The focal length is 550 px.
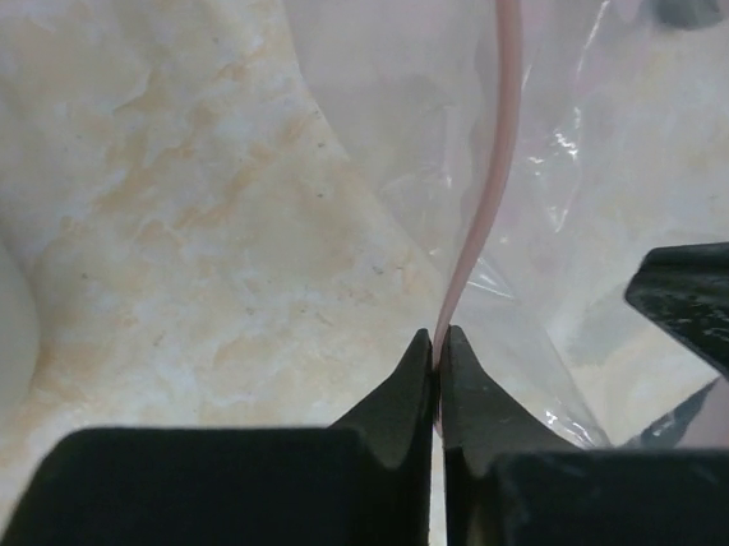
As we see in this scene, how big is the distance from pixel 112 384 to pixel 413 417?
0.791ft

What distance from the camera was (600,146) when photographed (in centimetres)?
31.2

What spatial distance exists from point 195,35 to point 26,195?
4.24 inches

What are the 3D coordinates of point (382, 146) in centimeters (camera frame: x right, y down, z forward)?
(1.0, -6.8, 29.7)

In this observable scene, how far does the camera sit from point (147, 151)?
27.9 centimetres

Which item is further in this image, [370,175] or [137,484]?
[370,175]

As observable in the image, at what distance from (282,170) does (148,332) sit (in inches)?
4.09

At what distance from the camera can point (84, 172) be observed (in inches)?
10.87

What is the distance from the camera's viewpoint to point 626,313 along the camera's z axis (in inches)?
12.86

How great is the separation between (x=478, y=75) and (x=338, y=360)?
0.576ft

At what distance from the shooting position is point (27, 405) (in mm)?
284

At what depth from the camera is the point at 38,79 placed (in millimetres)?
269

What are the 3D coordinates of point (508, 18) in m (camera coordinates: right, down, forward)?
(0.081, -0.143, 0.300)

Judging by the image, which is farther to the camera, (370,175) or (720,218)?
(720,218)

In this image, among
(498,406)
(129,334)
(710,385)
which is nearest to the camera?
(498,406)

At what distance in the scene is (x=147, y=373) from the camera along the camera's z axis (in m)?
0.29

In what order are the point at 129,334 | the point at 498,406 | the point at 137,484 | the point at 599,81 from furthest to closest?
the point at 599,81
the point at 129,334
the point at 498,406
the point at 137,484

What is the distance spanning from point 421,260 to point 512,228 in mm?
57

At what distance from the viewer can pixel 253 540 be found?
3.2 centimetres

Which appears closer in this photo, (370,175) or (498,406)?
(498,406)

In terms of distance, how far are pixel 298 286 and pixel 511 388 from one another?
0.14 meters

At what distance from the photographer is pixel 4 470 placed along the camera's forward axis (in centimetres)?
28.5

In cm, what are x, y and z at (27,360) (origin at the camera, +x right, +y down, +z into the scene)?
(-15.1, 4.0, 27.2)
